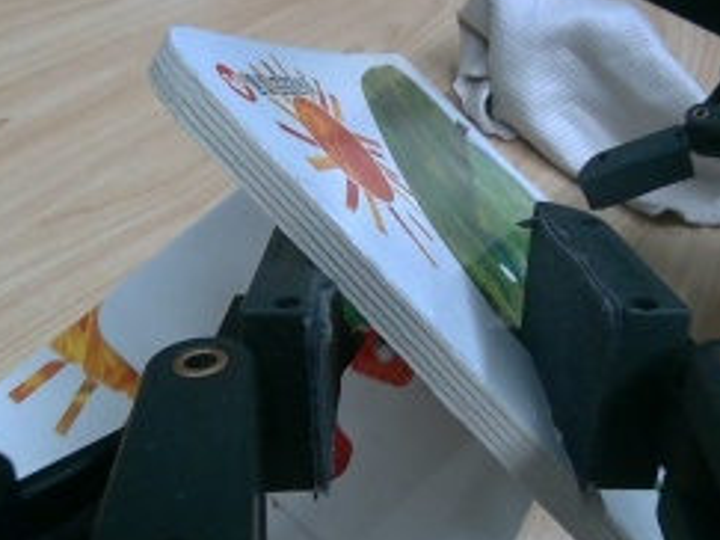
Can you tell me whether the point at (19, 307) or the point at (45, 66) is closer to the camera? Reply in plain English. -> In the depth comparison of the point at (19, 307) and the point at (45, 66), the closer one is the point at (19, 307).
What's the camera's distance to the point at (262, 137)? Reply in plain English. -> The point at (262, 137) has a depth from the camera of 83 mm.
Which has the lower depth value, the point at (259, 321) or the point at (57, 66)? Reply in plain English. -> Looking at the point at (259, 321) and the point at (57, 66), what sits nearer the lens is the point at (259, 321).
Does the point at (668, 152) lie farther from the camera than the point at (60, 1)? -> No
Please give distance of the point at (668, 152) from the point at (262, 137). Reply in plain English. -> Measured point to point, the point at (668, 152) and the point at (262, 137) are 189 mm apart.
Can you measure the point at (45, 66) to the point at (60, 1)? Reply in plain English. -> The segment joining the point at (45, 66) and the point at (60, 1) has a length of 57 mm.
